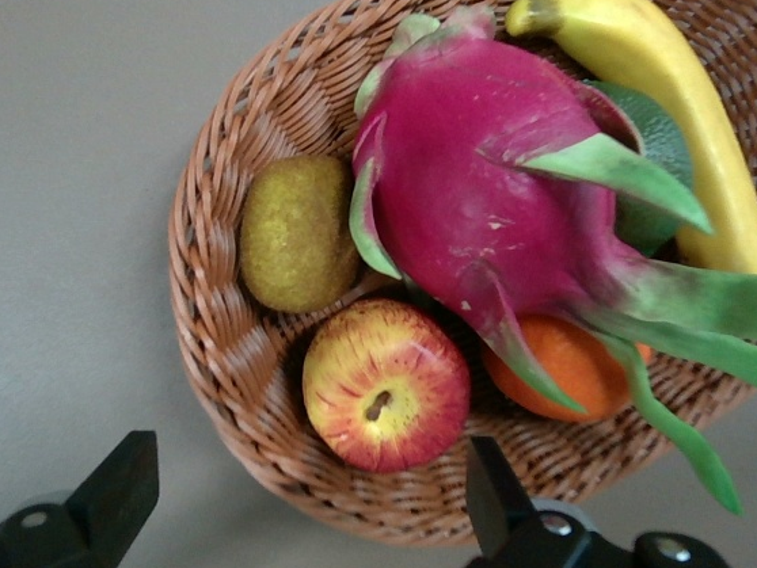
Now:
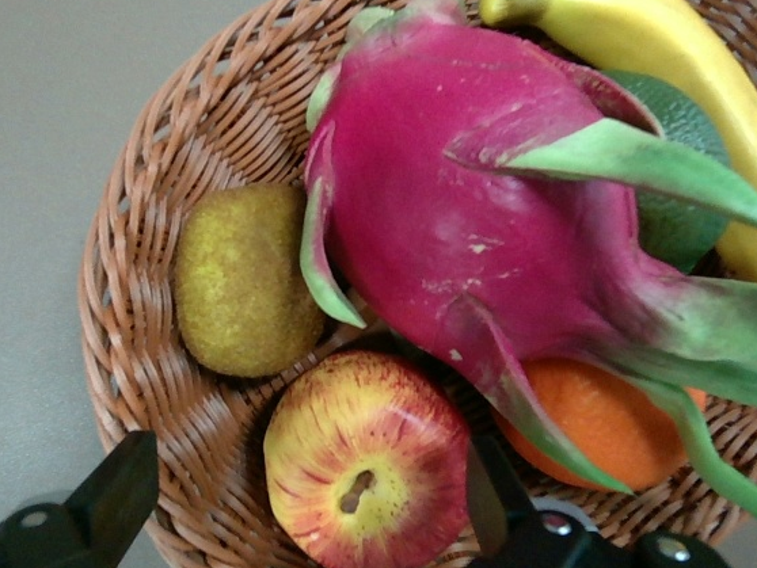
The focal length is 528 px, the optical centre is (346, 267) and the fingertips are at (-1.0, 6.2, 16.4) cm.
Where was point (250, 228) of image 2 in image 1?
[310, 193]
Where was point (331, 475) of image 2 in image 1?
[362, 390]
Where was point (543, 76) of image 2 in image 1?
[556, 95]
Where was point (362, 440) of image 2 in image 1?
[388, 366]
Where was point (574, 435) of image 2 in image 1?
[548, 374]
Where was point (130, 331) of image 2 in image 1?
[208, 268]
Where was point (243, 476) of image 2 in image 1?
[281, 390]
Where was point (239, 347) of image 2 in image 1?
[293, 288]
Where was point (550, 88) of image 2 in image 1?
[560, 105]
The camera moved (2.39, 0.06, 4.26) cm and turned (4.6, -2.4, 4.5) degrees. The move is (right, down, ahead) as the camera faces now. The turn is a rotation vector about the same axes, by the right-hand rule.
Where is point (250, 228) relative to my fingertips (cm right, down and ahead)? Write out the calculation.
Match in image 1: (310, 193)
Lens distortion: small
Without the rotation = (310, 193) rotated by (-4.6, 2.4, -4.5) degrees = (328, 238)
Parallax in x = 328 - 250 = 78 px
Pixels from centre = 328 - 346 = -18 px
Depth = (focal length * move right - pixels from centre * move ahead) / parallax = (528 * 2.39 - (-18) * 4.26) / 78 = (1261.92 - (-76.68)) / 78 = 1338.6 / 78 = 17.2 cm
Right of the camera = (x - centre x) * depth / focal length = (250 - 346) * 17.2 / 528 = -3.1 cm
Down from the camera = (y - centre y) * depth / focal length = (228 - 267) * 17.2 / 528 = -1.3 cm
Offset = (right, down, depth) - fingertips = (-3.1, -1.3, 17.2) - (-1.0, 6.2, 16.4) = (-2.1, -7.5, 0.8) cm
Between the fingers? no
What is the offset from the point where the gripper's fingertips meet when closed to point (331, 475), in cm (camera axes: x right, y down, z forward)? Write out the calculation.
Match in image 1: (362, 390)
Lens distortion: small
Without the rotation = (362, 390) rotated by (-4.6, 2.4, -4.5) degrees = (396, 433)
Parallax in x = 396 - 331 = 65 px
Pixels from centre = 396 - 346 = 50 px
Depth = (focal length * move right - pixels from centre * move ahead) / parallax = (528 * 2.39 - 50 * 4.26) / 65 = (1261.92 - 213) / 65 = 1048.92 / 65 = 16.1 cm
Right of the camera = (x - centre x) * depth / focal length = (331 - 346) * 16.1 / 528 = -0.5 cm
Down from the camera = (y - centre y) * depth / focal length = (475 - 267) * 16.1 / 528 = 6.3 cm
Offset = (right, down, depth) - fingertips = (-0.5, 6.3, 16.1) - (-1.0, 6.2, 16.4) = (0.5, 0.1, -0.3) cm
Between the fingers? yes
